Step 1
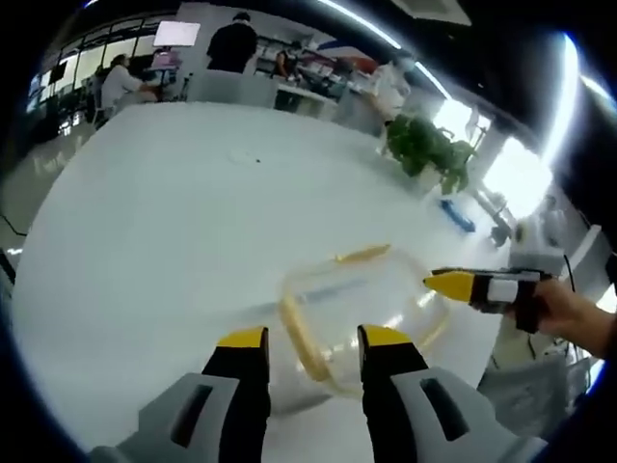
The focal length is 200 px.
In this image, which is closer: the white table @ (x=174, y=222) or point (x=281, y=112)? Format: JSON {"estimate": "white table @ (x=174, y=222)"}
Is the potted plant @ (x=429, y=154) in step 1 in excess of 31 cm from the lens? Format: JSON {"estimate": true}
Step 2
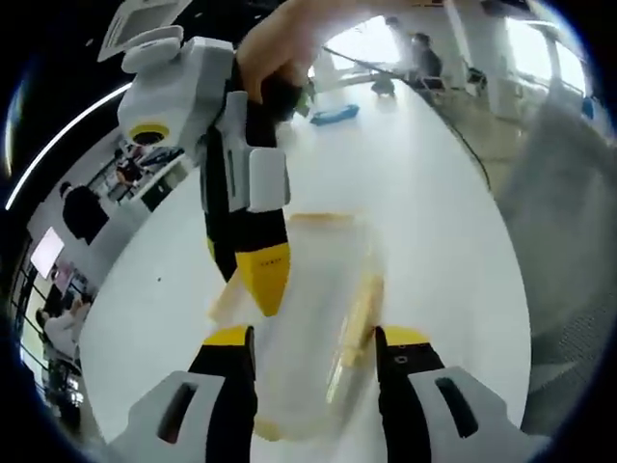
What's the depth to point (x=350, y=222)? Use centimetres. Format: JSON {"estimate_cm": 26.7}
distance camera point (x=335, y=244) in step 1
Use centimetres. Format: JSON {"estimate_cm": 30.1}
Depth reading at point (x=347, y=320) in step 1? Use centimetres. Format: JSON {"estimate_cm": 21.5}
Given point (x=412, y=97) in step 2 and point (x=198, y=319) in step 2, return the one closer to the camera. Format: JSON {"estimate": "point (x=198, y=319) in step 2"}
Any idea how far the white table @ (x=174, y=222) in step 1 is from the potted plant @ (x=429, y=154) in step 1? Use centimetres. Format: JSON {"estimate_cm": 70.4}
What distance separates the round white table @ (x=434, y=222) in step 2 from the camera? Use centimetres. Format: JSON {"estimate_cm": 21.7}
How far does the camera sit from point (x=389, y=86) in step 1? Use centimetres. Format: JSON {"estimate_cm": 114.0}
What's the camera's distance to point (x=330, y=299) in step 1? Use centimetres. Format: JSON {"estimate_cm": 22.9}
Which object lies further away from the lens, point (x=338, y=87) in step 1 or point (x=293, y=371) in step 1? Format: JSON {"estimate": "point (x=338, y=87) in step 1"}
